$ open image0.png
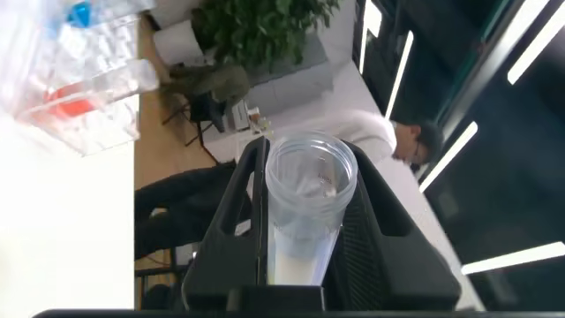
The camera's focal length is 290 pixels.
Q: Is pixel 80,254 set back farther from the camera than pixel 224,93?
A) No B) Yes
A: A) No
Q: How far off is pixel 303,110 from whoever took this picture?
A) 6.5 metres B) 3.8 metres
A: B) 3.8 metres
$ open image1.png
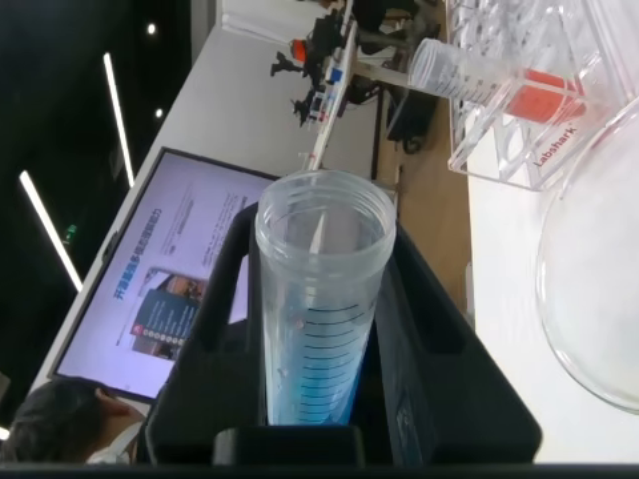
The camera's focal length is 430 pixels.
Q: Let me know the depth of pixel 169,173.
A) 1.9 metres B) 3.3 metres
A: B) 3.3 metres
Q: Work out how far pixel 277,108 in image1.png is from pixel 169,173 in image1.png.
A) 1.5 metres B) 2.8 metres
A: A) 1.5 metres
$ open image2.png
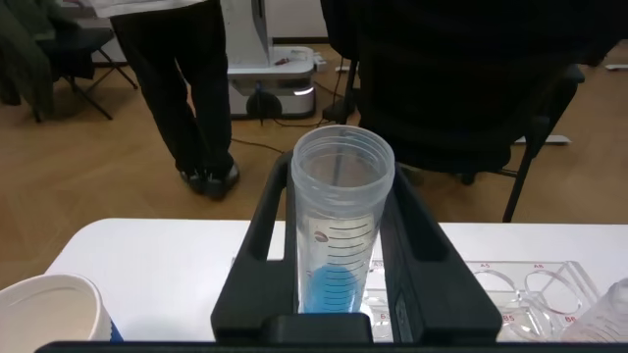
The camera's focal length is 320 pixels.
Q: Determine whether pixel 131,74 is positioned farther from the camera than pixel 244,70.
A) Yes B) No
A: A) Yes
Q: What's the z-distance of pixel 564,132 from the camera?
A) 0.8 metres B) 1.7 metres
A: B) 1.7 metres
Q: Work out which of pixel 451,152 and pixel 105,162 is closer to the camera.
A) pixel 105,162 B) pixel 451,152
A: B) pixel 451,152
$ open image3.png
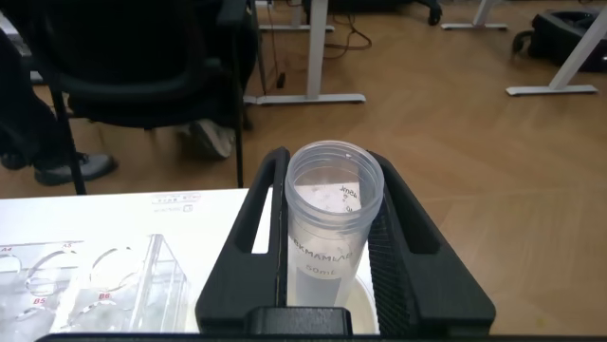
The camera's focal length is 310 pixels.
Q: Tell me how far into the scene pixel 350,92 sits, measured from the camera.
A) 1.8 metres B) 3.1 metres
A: A) 1.8 metres
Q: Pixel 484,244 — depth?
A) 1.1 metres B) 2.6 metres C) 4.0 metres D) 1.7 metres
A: A) 1.1 metres
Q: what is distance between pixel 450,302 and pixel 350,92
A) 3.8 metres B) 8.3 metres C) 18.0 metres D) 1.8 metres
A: D) 1.8 metres
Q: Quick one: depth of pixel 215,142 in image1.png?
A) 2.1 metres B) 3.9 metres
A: B) 3.9 metres
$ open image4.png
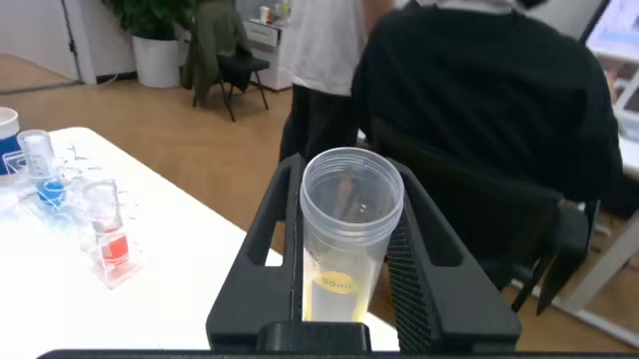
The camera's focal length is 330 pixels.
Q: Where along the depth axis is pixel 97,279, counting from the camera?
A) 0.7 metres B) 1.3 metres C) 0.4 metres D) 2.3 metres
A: C) 0.4 metres
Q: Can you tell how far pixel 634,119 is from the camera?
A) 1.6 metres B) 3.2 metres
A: A) 1.6 metres
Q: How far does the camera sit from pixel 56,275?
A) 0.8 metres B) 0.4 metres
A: B) 0.4 metres
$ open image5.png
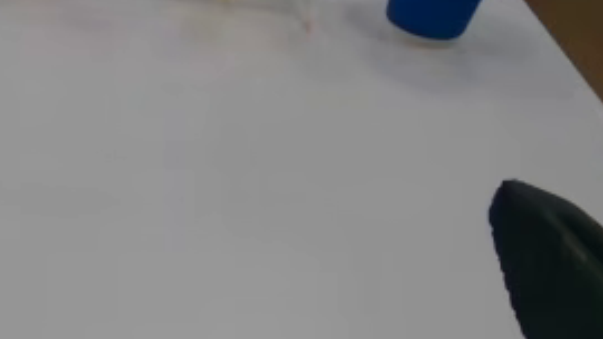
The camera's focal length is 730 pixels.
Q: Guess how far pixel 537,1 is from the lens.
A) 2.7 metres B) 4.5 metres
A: A) 2.7 metres
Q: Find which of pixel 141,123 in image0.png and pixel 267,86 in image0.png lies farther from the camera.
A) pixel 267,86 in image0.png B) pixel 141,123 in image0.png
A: A) pixel 267,86 in image0.png
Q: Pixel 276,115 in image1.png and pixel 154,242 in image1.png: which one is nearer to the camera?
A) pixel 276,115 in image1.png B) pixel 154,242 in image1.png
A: B) pixel 154,242 in image1.png
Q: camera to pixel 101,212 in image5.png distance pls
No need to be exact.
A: 0.3 metres
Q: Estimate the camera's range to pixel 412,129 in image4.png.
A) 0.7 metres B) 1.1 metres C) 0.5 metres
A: A) 0.7 metres
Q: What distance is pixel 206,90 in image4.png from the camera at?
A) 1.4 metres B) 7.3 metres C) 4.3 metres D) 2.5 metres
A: D) 2.5 metres
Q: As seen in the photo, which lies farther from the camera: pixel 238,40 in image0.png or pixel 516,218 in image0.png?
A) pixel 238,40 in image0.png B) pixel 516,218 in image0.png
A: B) pixel 516,218 in image0.png
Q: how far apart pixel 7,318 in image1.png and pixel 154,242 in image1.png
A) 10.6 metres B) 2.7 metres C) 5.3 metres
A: B) 2.7 metres
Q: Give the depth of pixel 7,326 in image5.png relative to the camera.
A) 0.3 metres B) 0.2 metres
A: A) 0.3 metres
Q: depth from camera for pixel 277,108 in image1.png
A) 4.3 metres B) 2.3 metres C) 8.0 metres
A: A) 4.3 metres
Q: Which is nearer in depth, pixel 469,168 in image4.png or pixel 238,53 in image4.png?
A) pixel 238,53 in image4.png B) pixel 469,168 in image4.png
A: B) pixel 469,168 in image4.png
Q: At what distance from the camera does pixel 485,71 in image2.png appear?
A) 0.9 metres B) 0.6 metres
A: B) 0.6 metres
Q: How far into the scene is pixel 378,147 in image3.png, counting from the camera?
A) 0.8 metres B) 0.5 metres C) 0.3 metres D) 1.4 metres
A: D) 1.4 metres
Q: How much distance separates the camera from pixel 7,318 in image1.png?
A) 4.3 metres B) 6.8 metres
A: A) 4.3 metres
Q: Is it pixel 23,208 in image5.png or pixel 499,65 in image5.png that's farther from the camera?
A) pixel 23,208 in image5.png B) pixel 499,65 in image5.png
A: B) pixel 499,65 in image5.png
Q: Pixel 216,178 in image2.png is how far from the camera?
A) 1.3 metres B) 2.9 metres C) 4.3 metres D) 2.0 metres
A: A) 1.3 metres
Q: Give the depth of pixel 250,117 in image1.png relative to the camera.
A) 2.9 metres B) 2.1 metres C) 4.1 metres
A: C) 4.1 metres
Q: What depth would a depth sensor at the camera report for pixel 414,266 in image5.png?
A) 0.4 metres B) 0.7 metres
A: A) 0.4 metres
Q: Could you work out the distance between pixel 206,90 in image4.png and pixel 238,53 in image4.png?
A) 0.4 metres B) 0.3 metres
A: A) 0.4 metres
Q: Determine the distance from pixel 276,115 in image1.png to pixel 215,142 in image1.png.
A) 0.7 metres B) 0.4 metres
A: A) 0.7 metres
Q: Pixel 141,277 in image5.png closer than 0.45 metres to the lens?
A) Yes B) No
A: A) Yes
